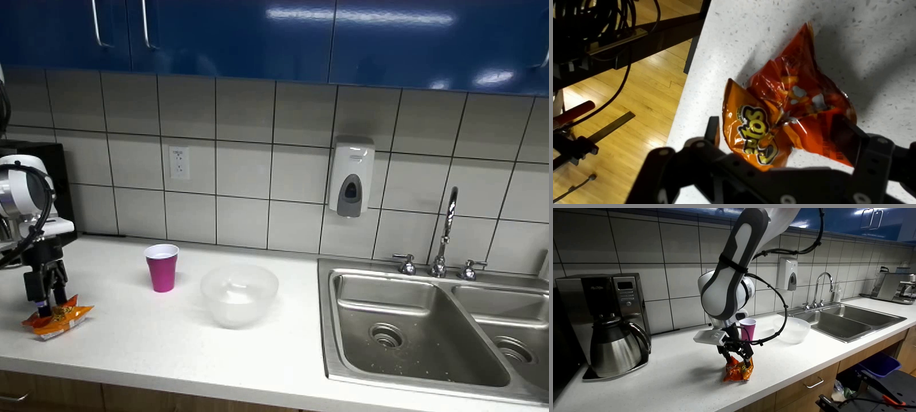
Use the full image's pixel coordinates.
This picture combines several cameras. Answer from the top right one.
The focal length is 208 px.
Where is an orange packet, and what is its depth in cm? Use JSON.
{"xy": [785, 106], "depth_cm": 14.8}
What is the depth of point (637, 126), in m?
1.600
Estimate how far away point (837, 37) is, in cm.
15.8
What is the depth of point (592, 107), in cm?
45.4
